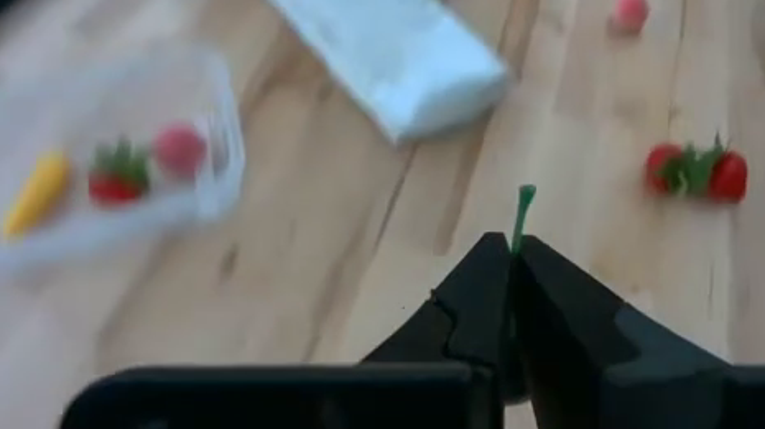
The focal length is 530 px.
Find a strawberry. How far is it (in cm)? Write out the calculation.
Position in the image: (119, 176)
Endpoints: (119, 142), (119, 204)
Size in the image = 204 − 142 = 62 px
Real size ≈ 3.9 cm
Distance from the camera = focal length × real size ÷ size in the image = 530 × 3.9 ÷ 62 = 33.3 cm
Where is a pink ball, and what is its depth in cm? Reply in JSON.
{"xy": [630, 7], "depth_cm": 44.6}
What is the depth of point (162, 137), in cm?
34.1
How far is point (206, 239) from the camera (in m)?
0.333
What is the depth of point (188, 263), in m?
0.324
